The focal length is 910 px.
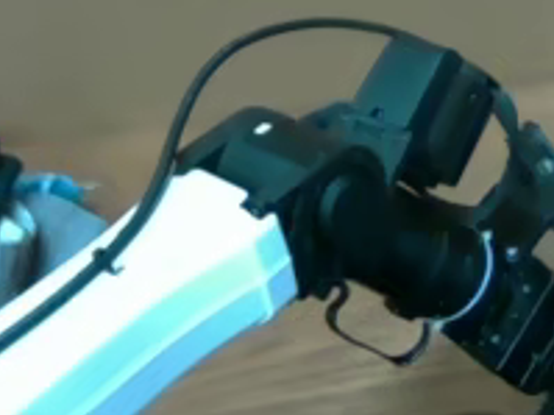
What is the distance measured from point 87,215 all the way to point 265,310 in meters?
0.47

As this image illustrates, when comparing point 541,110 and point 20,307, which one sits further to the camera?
point 541,110

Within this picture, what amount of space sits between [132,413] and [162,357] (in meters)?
0.02

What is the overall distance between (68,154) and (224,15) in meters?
0.26

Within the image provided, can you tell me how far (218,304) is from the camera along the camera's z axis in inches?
14.40

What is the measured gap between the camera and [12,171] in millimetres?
808

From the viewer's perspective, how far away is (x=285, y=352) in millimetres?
701

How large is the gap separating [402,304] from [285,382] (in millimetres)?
242

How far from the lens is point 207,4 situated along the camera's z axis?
0.79m

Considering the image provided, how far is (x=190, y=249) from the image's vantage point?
14.34 inches

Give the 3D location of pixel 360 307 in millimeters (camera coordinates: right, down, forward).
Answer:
(66, 76, 697)

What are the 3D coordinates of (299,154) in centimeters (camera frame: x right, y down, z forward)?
(1.1, -2.3, 38.7)

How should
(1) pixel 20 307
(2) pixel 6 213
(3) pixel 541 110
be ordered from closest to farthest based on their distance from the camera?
1. (1) pixel 20 307
2. (3) pixel 541 110
3. (2) pixel 6 213

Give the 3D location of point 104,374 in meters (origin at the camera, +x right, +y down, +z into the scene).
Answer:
(-0.060, 0.060, 0.344)

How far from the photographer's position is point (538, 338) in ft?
1.60

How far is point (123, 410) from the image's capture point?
1.164 feet

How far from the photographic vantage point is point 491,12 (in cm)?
72.7

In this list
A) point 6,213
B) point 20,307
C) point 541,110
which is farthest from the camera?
point 6,213

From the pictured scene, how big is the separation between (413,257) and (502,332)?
83 millimetres

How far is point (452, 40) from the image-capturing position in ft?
2.50

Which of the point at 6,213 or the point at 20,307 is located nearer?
the point at 20,307

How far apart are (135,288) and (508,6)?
1.564 ft
